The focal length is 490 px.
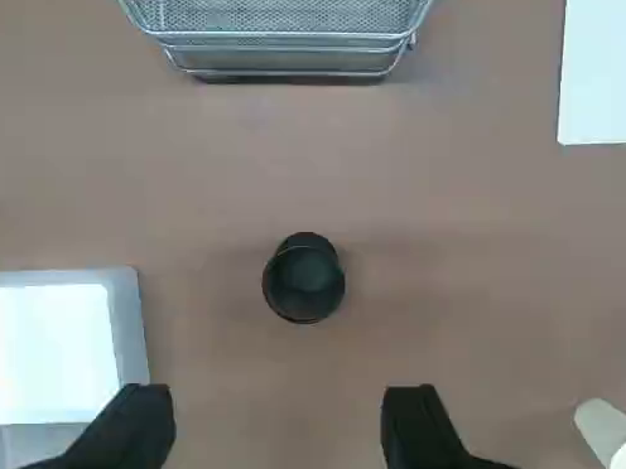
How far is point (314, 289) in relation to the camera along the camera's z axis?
24.44 inches

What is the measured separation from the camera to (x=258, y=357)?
2.118 ft

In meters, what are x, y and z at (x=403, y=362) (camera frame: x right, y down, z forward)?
(0.119, 0.170, 0.644)

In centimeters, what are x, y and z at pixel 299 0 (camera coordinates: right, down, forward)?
(-1.5, -26.6, 55.6)

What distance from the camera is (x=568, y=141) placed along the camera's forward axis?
1.928ft

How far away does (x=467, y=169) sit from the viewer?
596 millimetres

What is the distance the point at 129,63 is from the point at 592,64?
54.6 cm

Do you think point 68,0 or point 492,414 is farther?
point 492,414

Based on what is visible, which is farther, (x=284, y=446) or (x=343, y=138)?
(x=284, y=446)

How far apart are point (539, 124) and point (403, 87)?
170mm

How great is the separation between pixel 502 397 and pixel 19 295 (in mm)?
656

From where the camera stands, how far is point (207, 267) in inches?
24.58

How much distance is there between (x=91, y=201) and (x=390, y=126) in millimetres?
382

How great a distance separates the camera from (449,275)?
2.037ft

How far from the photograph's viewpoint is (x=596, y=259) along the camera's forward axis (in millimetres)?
614

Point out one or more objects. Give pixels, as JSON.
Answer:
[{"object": "black mesh cup", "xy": [304, 277]}]

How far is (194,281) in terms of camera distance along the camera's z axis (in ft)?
2.061

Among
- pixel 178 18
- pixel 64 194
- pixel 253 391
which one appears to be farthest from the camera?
pixel 253 391
